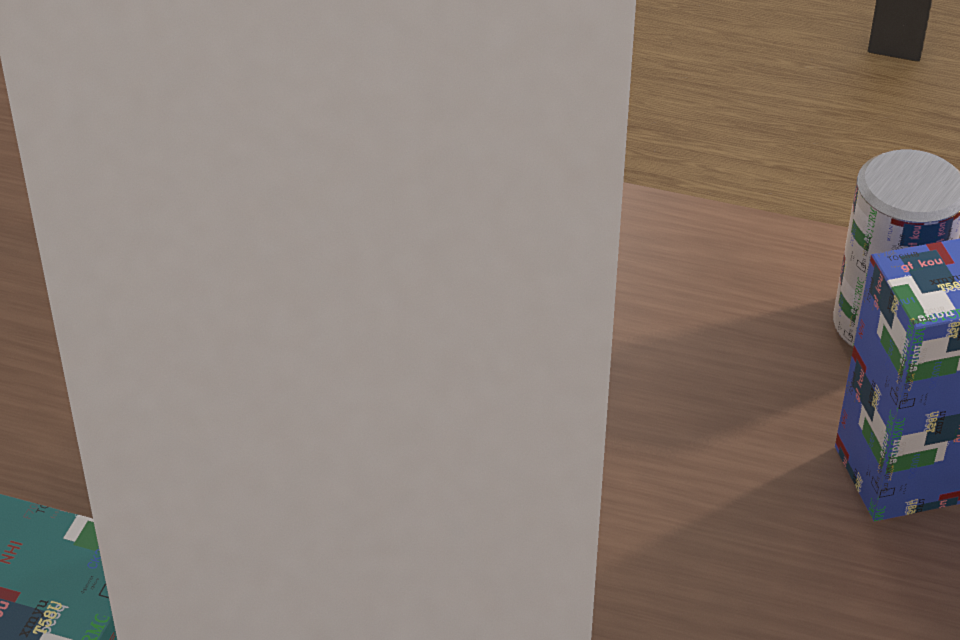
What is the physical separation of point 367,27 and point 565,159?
8.1 centimetres

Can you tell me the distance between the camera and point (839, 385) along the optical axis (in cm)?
124.2

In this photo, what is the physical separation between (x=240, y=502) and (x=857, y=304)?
57.3cm

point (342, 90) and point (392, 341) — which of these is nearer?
point (342, 90)

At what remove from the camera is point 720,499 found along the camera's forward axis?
3.855 feet

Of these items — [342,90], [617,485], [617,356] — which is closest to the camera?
[342,90]

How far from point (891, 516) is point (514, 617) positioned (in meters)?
0.410

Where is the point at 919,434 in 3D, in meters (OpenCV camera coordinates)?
(0.245, 0.064, 1.117)

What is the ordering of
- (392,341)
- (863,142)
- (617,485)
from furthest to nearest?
(863,142), (617,485), (392,341)

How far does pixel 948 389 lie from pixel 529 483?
0.410 meters

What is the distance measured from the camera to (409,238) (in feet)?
2.218

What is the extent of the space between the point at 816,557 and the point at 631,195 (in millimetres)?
329

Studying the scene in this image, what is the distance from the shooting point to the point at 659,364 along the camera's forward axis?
4.117 feet

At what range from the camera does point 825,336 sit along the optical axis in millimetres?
1273

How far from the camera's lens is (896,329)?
42.48 inches

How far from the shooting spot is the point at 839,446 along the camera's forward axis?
1.196 m

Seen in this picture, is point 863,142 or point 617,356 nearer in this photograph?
point 617,356

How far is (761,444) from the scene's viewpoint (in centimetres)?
120.7

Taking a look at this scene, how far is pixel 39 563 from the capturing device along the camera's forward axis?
1.058m

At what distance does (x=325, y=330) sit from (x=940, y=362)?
0.479 m

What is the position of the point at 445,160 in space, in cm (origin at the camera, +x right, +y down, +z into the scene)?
(-1.1, -5.2, 65.2)

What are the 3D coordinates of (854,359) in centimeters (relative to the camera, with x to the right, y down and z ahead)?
(21.4, 2.3, 114.7)

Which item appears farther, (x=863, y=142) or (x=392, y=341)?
(x=863, y=142)
